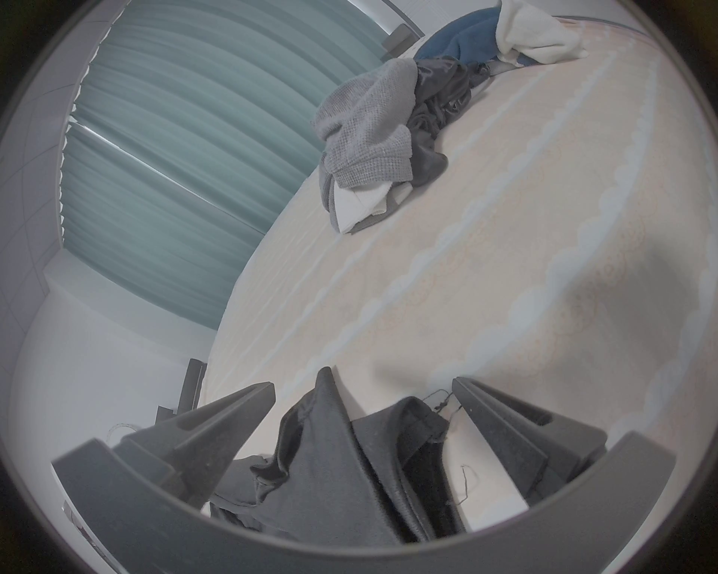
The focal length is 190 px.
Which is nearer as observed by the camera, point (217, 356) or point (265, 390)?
point (265, 390)

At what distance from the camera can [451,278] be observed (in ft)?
0.395

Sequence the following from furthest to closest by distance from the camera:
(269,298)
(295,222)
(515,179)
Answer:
(295,222)
(269,298)
(515,179)

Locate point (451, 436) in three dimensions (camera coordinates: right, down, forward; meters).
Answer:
(0.048, 0.076, 0.079)

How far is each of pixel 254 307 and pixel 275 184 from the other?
3.668 ft

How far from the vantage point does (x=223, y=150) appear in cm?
96.6

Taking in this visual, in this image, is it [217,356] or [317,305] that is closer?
[317,305]

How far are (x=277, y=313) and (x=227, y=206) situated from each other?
1.420 meters

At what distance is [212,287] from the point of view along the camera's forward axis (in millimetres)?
1698

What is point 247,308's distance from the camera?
57.9cm

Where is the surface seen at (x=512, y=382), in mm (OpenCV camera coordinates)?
(73, 45, 71)

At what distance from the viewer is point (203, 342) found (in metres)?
1.920

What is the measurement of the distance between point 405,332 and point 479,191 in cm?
12.4

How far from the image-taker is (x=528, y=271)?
0.276 feet

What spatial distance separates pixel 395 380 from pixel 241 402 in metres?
0.090

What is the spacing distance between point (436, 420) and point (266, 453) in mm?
223

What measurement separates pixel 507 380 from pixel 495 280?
0.055 metres

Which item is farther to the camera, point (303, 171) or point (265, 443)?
point (303, 171)

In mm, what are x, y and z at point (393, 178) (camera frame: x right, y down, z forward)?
(30, -95, 153)

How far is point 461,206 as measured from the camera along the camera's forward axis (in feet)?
0.449

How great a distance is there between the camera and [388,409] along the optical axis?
10.0 cm

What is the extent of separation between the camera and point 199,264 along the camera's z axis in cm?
149.5

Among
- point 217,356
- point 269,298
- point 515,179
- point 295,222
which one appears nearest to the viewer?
point 515,179
